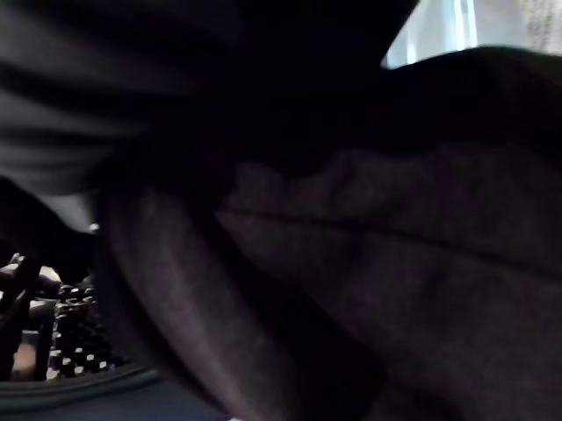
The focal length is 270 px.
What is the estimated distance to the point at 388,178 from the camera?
0.064m

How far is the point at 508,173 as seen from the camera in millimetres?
69

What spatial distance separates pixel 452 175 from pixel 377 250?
2.8cm

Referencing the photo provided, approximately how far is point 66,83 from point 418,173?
86mm

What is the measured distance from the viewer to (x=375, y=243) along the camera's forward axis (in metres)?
0.062

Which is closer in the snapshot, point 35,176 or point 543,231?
point 543,231

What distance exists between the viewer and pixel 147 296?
0.074 meters

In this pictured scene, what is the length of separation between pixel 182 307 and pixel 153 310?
1.2 cm

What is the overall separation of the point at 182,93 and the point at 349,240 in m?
0.060

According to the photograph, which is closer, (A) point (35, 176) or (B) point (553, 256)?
(B) point (553, 256)

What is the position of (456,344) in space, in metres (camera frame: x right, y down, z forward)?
(0.036, 0.023, 0.054)

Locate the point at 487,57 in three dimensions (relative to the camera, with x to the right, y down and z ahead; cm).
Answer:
(6.1, -4.9, 7.9)

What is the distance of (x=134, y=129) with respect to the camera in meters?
0.069

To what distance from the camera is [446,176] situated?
6.6 centimetres

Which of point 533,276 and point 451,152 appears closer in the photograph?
point 533,276

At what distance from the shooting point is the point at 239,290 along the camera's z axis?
64mm

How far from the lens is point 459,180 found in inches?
2.69

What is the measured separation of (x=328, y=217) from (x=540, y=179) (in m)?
0.045

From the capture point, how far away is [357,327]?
0.061 m

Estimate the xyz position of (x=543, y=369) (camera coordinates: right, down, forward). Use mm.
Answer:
(50, 27, 50)
